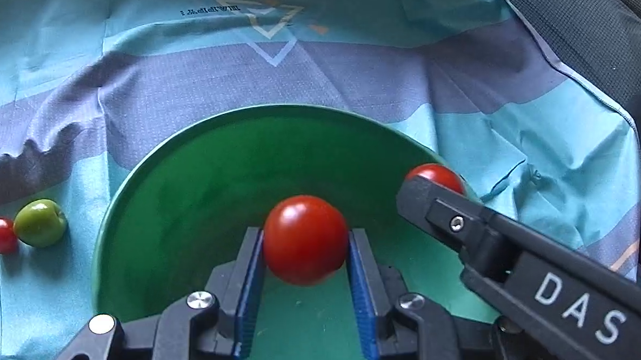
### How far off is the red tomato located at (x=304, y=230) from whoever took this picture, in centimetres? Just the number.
10.5

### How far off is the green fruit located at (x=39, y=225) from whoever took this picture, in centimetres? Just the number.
16.4

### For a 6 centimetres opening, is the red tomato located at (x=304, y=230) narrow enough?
Yes.

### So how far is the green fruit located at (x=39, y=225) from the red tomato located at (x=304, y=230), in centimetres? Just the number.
19.0

